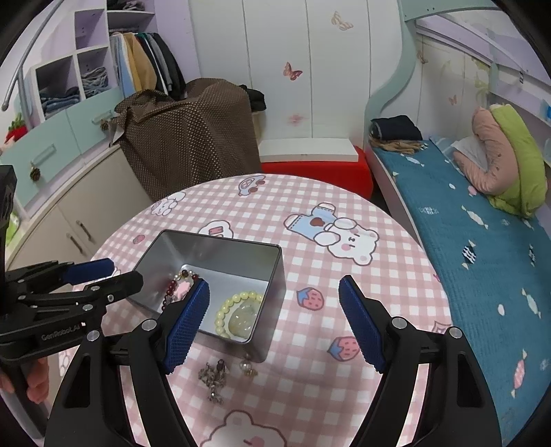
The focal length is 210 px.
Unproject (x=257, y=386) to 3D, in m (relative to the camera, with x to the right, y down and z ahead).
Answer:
(-0.013, 0.145, 0.155)

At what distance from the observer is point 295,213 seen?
1.072ft

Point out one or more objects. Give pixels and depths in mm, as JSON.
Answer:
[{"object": "pearl drop", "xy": [247, 366], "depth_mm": 168}, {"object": "translucent pendant", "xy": [242, 318], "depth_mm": 203}]

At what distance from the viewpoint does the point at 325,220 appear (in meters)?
0.31

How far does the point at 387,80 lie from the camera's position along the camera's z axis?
100.5 centimetres

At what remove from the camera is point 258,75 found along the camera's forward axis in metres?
1.15

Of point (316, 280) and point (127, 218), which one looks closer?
point (316, 280)

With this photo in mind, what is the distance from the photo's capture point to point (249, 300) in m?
0.22

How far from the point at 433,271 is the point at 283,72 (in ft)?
4.63

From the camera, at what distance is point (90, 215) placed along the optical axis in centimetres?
63.2

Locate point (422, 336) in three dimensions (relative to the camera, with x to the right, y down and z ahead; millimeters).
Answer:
(60, 43, 61)

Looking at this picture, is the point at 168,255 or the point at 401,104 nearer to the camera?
the point at 168,255

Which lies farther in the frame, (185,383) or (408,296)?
(408,296)

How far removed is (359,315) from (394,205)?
3.238ft

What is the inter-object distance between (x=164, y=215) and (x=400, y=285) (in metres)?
0.40

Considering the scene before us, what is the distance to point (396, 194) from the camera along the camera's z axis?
0.86m

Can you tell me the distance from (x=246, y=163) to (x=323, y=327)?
3.287 ft

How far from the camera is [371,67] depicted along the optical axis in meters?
0.98
